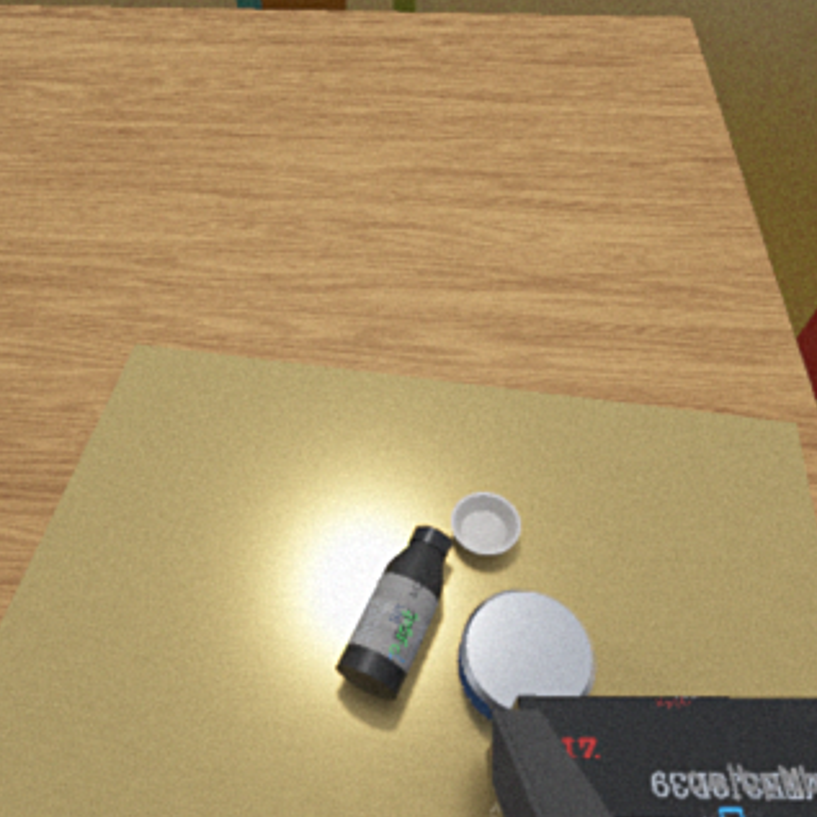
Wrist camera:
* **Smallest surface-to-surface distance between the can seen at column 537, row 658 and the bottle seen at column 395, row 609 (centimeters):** 2.2 centimeters
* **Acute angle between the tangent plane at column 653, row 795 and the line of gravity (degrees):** 90 degrees
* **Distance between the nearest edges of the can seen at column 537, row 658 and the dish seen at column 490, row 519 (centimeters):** 3.3 centimeters
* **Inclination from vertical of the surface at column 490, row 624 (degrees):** 89 degrees
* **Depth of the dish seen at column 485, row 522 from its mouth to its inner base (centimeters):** 1.3 centimeters
